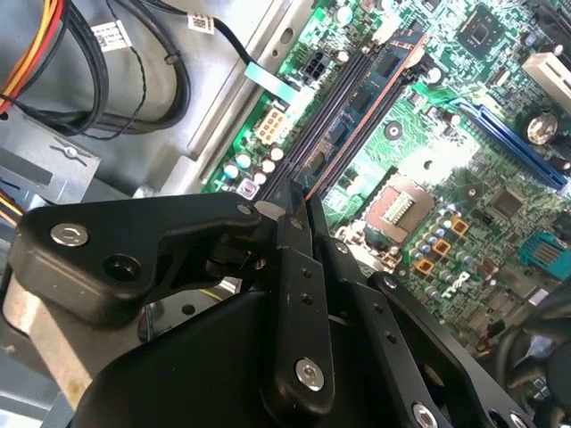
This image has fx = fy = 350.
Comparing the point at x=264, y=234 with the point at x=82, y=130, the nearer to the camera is the point at x=264, y=234.
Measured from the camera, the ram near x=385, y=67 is 196 millimeters away.
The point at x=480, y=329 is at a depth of 270 millimeters.
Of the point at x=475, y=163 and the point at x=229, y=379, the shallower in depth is the point at x=229, y=379.
